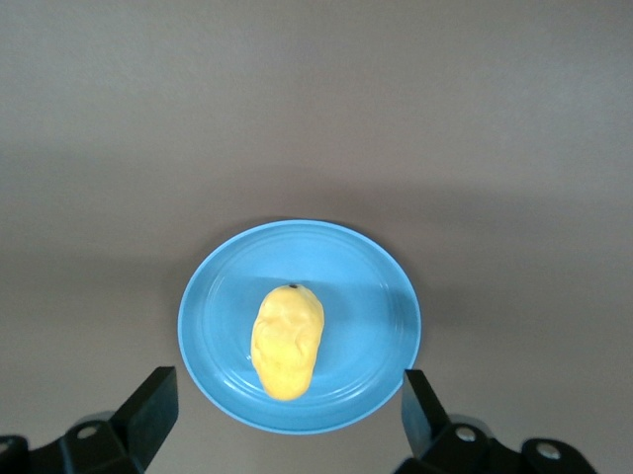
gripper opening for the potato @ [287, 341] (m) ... 0.049
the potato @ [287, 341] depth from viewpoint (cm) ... 27.3
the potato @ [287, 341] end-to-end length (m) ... 0.086
